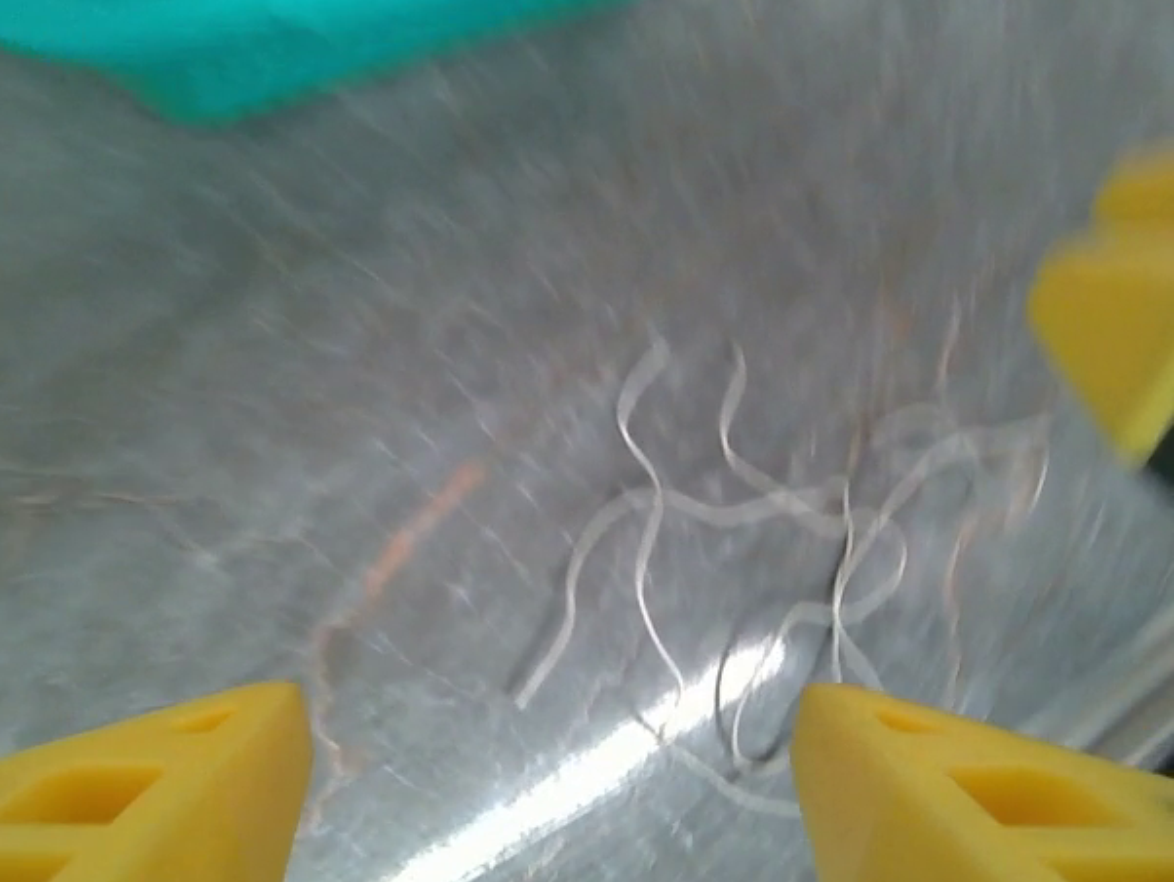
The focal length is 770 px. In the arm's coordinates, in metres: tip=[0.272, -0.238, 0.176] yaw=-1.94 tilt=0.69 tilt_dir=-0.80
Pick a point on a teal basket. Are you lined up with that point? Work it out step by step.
Teal basket: pixel (213, 41)
Going straight down, the gripper lands at: (395, 623)
Error right in the image ≈ -0.050 m
Error up in the image ≈ 0.123 m
Image right, in the arm's axes = (cos(yaw), sin(yaw)) = (cos(-1.94), sin(-1.94)) = (-0.361, -0.933)
Image up, in the arm's axes = (-sin(yaw), cos(yaw)) = (0.933, -0.361)
Move = error right × image right + error up × image up = -0.050 × (-0.361, -0.933) + 0.123 × (0.933, -0.361) = (0.133, 0.002) m
Goal = tip + move = (0.272, -0.238) + (0.133, 0.002) = (0.405, -0.236) m
Distance to move = √(0.133² + 0.002²) = 0.133 m
Lined up (within 0.02 m)? 0.133 ≥ 0.02, so no
